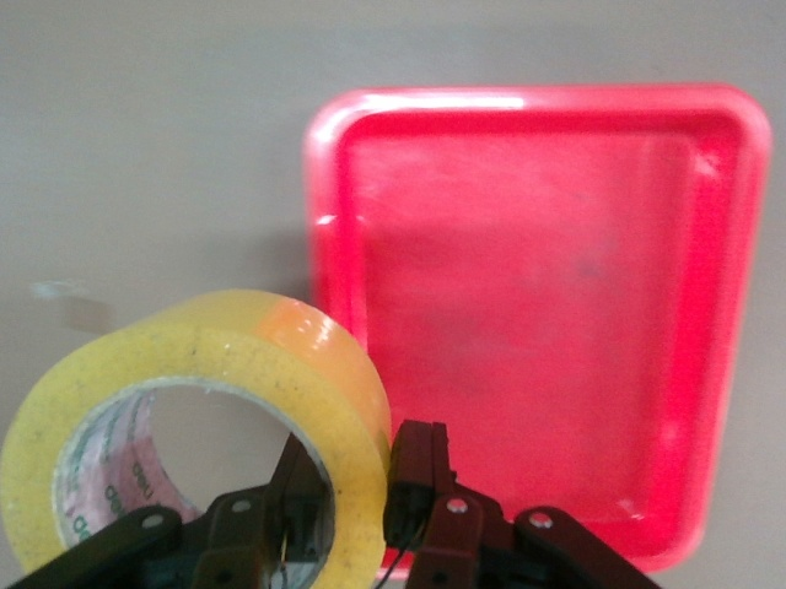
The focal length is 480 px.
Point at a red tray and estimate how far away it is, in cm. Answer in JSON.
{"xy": [540, 296], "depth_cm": 32.2}
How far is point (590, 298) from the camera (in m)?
0.322
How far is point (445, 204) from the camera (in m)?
0.306
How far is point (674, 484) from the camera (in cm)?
34.1
